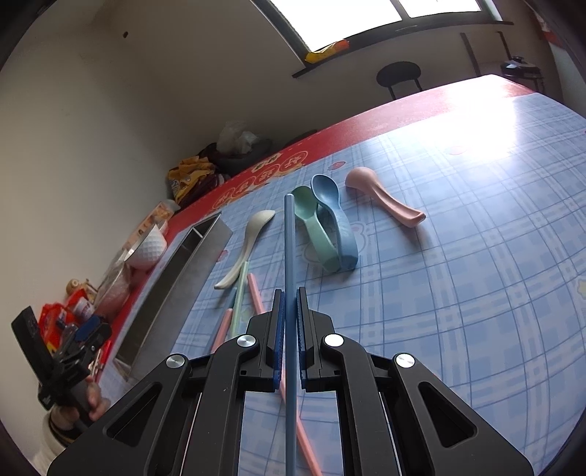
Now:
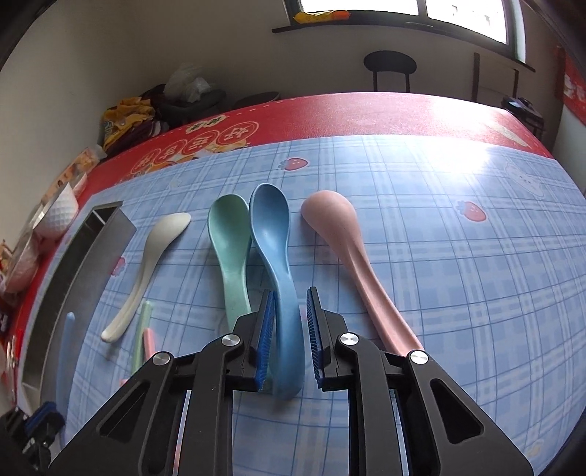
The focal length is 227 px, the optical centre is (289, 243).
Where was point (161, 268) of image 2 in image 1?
[259, 241]
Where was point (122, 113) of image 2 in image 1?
[185, 172]
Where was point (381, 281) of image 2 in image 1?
[398, 200]
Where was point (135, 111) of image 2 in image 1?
[197, 168]
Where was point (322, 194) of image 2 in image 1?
[354, 169]
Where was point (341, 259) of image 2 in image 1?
[371, 196]
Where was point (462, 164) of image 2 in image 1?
[448, 127]
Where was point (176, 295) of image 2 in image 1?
[273, 249]
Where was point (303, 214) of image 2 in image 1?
[346, 184]
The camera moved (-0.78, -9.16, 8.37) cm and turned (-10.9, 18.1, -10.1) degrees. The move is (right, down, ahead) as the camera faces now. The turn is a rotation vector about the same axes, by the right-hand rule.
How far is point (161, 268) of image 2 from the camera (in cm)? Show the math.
Same point in image 1: (259, 241)
Lens distortion: too large to triangulate
Depth by eye ≈ 17.8 cm
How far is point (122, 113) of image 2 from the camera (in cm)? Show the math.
Same point in image 1: (185, 172)
Lens distortion: too large to triangulate
Depth by eye ≈ 66.5 cm
